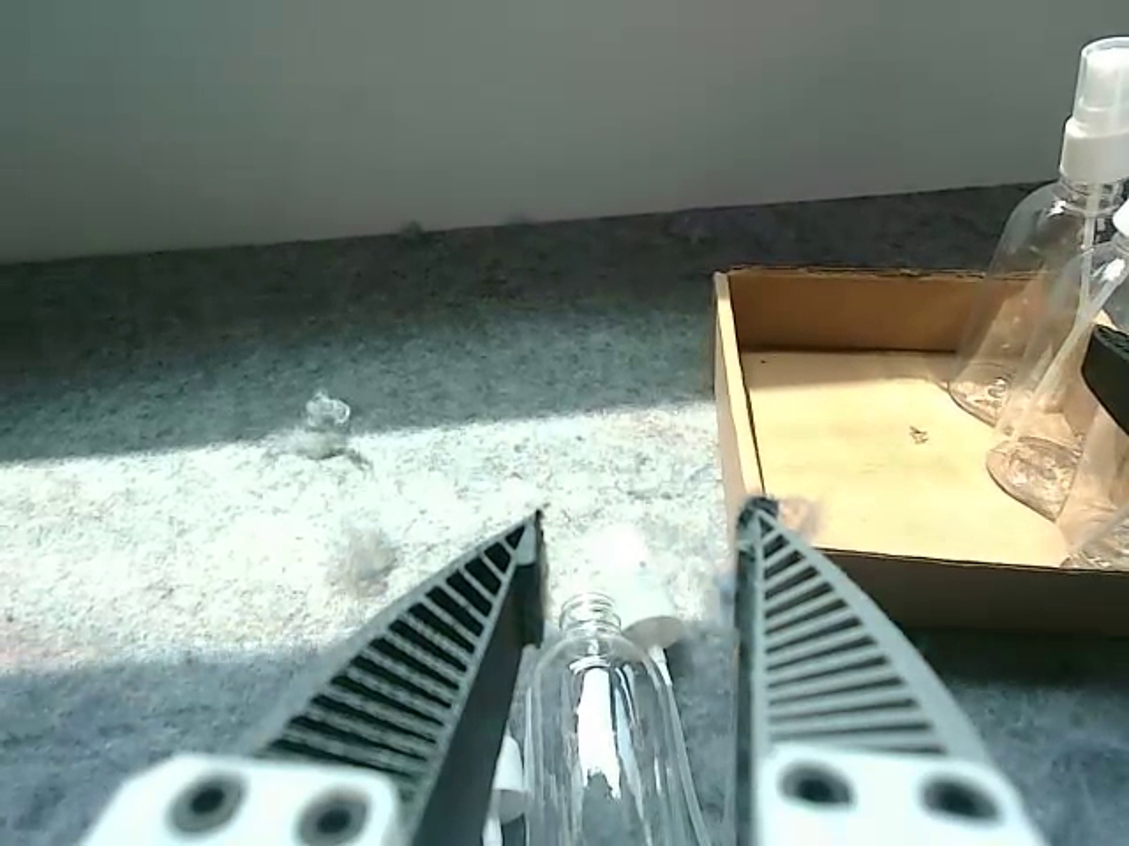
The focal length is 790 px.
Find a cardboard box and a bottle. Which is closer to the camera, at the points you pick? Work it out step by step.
Cardboard box: pixel (837, 413), depth ≈ 34.0 cm
Bottle: pixel (1064, 219), depth ≈ 27.7 cm
Comparison: 27.7 < 34.0
Closer: bottle
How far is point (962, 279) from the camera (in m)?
0.343
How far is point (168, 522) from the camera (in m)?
0.309
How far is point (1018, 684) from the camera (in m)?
0.249
